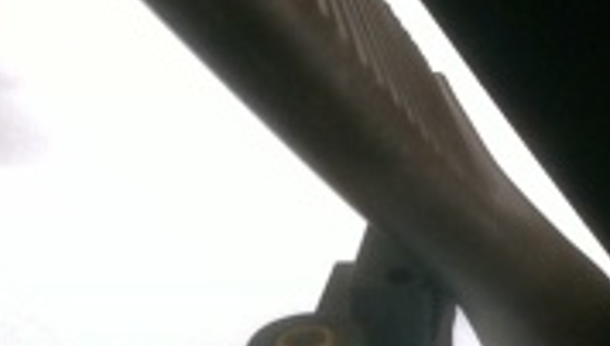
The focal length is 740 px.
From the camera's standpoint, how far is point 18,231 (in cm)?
23.2

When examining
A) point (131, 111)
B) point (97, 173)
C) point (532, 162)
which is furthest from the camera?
point (532, 162)

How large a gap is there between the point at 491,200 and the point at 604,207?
1085 mm

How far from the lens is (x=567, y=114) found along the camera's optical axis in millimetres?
1111

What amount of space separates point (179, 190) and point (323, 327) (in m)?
0.21

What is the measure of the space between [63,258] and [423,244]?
17.7 cm

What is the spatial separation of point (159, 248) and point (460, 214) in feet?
0.63

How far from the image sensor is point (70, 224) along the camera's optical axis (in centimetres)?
24.3

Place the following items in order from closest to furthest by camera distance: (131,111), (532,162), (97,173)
(97,173) < (131,111) < (532,162)

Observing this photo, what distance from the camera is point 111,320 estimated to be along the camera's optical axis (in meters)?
0.23

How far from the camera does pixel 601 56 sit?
1.07 m

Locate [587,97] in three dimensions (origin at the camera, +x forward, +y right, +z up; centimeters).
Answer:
(108.6, 43.5, 11.7)

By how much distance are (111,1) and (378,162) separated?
0.28 m

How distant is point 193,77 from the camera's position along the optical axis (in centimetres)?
32.7

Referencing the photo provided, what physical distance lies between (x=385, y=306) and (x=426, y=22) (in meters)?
0.47

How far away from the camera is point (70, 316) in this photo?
222 mm

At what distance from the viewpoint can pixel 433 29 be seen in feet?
1.73

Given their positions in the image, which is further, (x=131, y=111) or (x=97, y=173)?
(x=131, y=111)

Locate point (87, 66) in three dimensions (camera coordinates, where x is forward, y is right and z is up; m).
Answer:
(0.294, -0.076, 0.039)

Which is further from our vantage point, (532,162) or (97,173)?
(532,162)

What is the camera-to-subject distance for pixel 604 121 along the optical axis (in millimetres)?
1067

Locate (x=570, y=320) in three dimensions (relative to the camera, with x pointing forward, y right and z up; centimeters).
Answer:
(8.0, 3.0, -1.7)
